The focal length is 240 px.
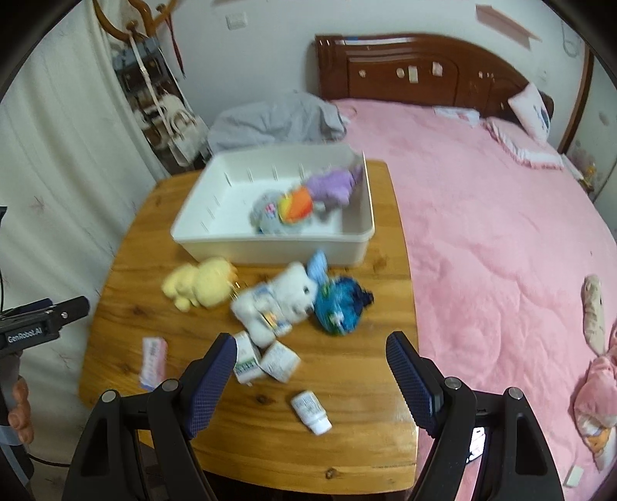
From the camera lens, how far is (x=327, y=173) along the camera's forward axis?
36.9 cm

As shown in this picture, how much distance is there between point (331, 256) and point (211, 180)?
28.0cm

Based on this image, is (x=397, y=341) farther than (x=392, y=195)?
No

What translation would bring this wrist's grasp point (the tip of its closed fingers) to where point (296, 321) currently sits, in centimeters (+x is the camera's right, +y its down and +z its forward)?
(-2.0, 3.0, 17.2)

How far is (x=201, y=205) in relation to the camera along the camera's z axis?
392 millimetres

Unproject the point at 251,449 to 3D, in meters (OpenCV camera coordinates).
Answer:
(-0.079, 0.234, 0.239)

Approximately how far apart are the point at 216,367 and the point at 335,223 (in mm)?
353

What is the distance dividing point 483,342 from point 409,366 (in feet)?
1.646

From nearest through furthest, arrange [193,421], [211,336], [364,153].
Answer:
[193,421], [211,336], [364,153]

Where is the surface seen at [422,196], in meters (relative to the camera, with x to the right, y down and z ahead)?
(0.311, -0.207, 0.597)

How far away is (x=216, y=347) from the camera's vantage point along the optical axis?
0.311 feet

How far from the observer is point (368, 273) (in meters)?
0.357

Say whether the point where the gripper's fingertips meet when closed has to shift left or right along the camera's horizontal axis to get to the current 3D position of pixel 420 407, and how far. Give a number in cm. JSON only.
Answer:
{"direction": "right", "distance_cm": 3.9}

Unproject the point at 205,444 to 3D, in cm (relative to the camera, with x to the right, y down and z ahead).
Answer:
(-14.8, 24.3, 24.1)

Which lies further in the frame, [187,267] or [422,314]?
[422,314]

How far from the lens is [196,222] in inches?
15.02

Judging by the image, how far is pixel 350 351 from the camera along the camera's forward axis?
305mm

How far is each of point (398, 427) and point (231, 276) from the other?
0.312 m

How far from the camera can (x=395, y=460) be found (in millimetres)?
217

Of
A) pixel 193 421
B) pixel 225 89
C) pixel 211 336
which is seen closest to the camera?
pixel 193 421

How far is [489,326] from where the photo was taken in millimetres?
435

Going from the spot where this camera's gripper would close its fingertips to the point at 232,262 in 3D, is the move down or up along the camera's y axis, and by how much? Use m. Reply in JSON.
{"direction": "up", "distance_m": 0.049}

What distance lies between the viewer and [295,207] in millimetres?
341

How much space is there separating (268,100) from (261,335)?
3.576 ft

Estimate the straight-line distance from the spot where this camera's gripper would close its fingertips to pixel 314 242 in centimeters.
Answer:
18.8

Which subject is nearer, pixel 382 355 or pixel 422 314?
pixel 382 355

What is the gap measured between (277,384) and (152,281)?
29.5cm
